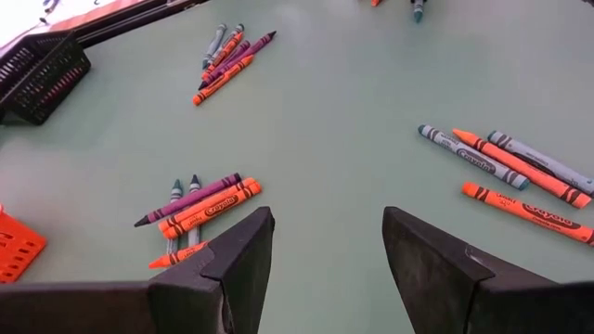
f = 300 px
* **the purple-pink crayon near (227, 181) side-to-side offset (mm; use signs: + is right):** -74
* **the orange crayon near (549, 184) fingertip range (mm):** 174
* **sideways alignment to the blue-grey crayon near (506, 174) (mm; count right as positive):** 131
* **the purple-pink crayon near (227, 181) z-depth (mm):** 263
